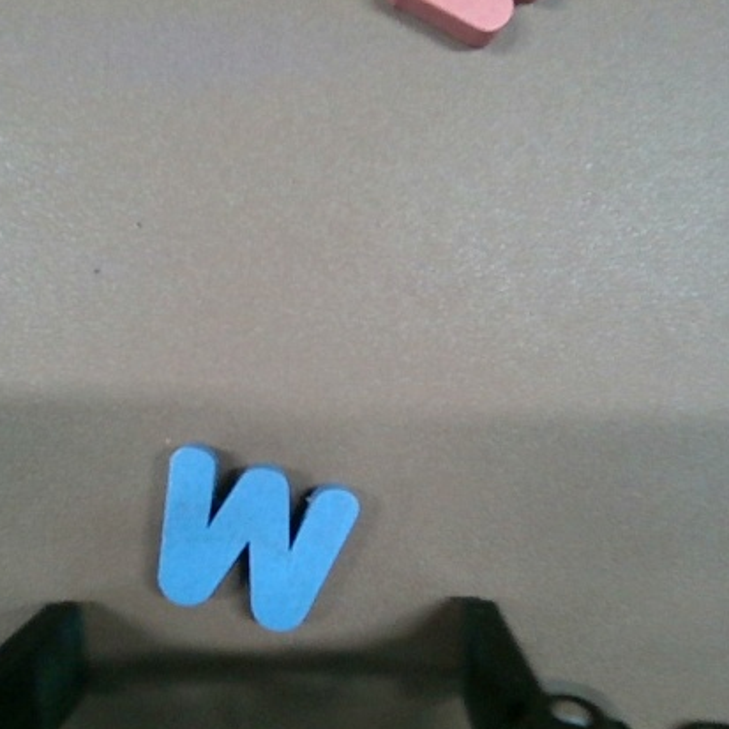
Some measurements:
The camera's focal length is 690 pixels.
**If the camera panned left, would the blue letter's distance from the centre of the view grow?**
no

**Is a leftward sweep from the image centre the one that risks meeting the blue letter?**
yes

